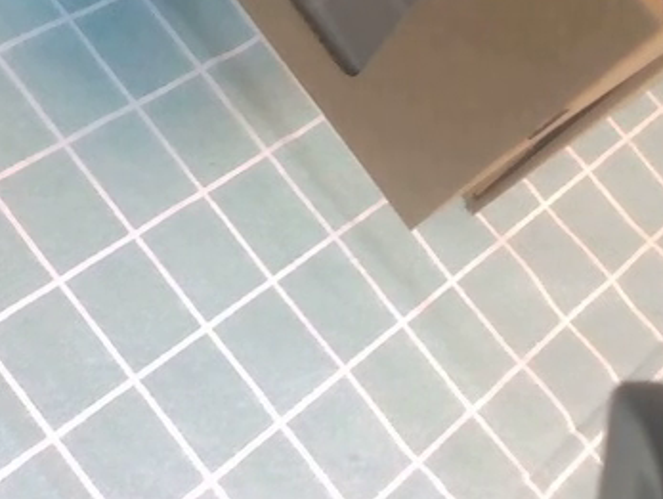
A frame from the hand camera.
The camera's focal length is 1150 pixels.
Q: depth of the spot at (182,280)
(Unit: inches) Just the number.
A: 18.2
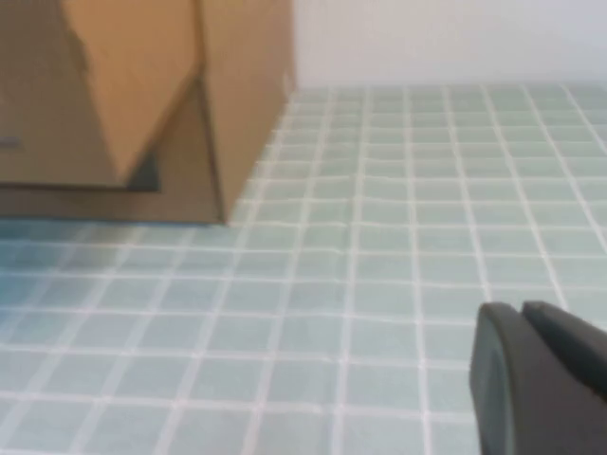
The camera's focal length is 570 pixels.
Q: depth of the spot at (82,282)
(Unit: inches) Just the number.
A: 17.6
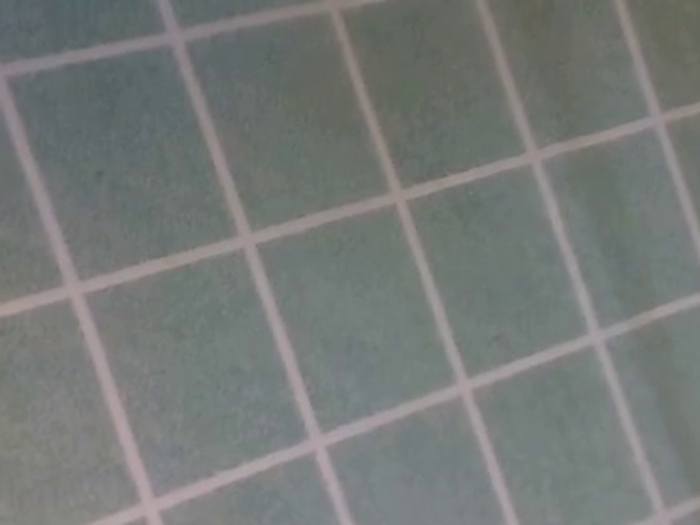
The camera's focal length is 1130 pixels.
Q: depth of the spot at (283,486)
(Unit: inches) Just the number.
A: 9.7
